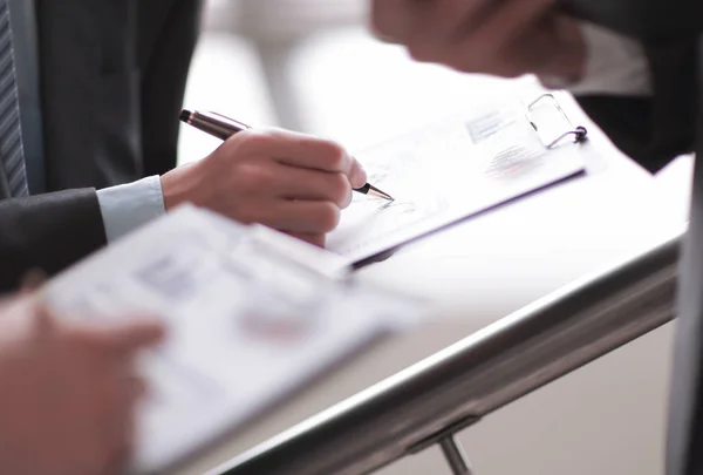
Let me know the depth of the pen at (234, 126). Report lengths in millimetres. Roughly is fine.
875 mm
How far away does the metal clip on clipboard at (553, 122) sit from the point where this was shot in millimetres? Roughly is fine.
829 mm
Distance of the clipboard at (458, 175) from the lens in millimetres? Roughly is fine.
806 mm
What's the range from the camera to the spot at (525, 255) in millimetres? Roughly is fine.
924 mm
Let me know the depth of the spot at (263, 275). Report lengths in millimetres. Roughly is fine.
572 mm
Kindly provide the distance between the clipboard at (458, 175) and the spot at (432, 11). Report lengths in millimetres. Roughly is fine.
196 mm
